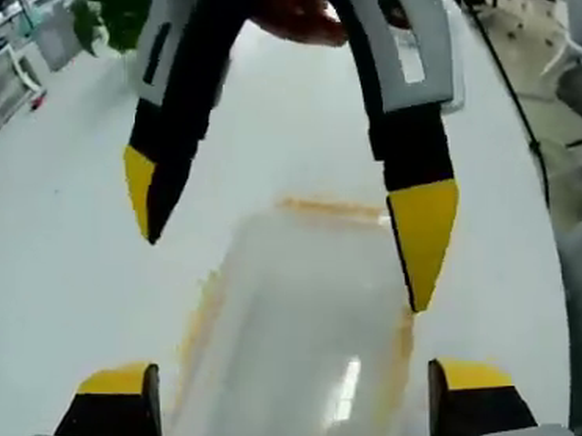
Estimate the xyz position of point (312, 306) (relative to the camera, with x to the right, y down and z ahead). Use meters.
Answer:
(0.016, 0.066, 0.243)

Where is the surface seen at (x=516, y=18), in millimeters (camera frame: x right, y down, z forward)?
(2114, -1860, 2158)

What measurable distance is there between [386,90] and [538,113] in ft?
6.153

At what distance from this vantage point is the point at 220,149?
0.372 m

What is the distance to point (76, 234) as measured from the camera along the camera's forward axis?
1.089ft

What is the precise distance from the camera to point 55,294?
28.5 cm

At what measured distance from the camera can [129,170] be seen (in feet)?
0.445

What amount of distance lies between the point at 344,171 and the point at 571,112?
1898 millimetres

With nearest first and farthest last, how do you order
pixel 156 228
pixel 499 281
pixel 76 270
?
1. pixel 156 228
2. pixel 499 281
3. pixel 76 270

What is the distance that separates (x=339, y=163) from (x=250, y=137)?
11.5 centimetres

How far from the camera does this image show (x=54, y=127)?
1.752 ft

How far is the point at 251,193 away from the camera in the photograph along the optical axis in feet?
1.054

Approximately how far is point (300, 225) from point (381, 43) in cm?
21.4

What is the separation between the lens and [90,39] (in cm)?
43.4

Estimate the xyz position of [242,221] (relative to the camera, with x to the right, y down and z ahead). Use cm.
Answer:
(-4.4, 0.4, 30.2)

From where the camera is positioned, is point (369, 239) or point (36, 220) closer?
point (369, 239)

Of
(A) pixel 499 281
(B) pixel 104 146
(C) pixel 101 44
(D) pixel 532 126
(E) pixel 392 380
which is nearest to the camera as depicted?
(E) pixel 392 380

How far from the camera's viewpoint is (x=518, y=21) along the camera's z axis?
2.120m

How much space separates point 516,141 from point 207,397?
1.283 ft

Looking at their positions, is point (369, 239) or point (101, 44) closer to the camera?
point (369, 239)

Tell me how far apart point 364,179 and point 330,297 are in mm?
122

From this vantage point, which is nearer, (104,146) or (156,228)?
(156,228)

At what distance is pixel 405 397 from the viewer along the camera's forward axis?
0.189 m
